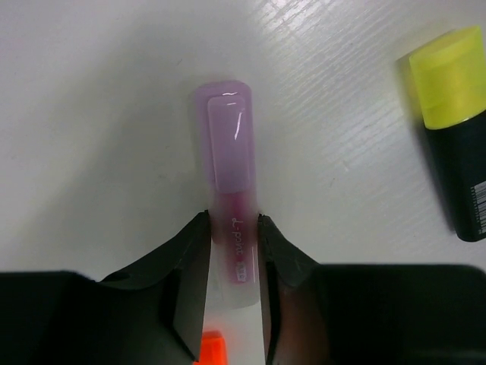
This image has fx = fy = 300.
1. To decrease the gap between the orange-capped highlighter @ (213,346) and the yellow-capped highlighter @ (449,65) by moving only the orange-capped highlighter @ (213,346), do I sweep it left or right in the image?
Right
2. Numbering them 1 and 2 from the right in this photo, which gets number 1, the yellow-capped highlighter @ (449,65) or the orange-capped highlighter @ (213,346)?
The yellow-capped highlighter
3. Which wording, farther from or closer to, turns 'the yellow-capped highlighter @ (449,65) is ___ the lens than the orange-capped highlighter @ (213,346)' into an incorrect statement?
Farther from
